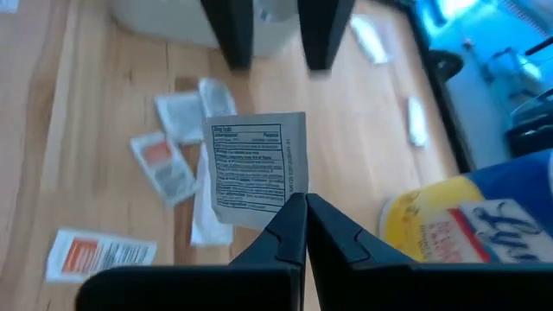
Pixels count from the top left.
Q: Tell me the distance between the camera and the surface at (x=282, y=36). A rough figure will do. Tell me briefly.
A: It's roughly 293mm from the lens.
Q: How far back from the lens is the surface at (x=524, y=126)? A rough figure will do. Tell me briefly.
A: The camera is 2442mm from the surface at (x=524, y=126).
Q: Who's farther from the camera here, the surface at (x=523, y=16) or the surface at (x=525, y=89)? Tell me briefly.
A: I think the surface at (x=523, y=16).
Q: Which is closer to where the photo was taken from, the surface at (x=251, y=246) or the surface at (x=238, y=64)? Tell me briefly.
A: Should be the surface at (x=251, y=246).
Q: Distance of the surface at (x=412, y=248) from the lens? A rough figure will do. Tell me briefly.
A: That's 268mm.
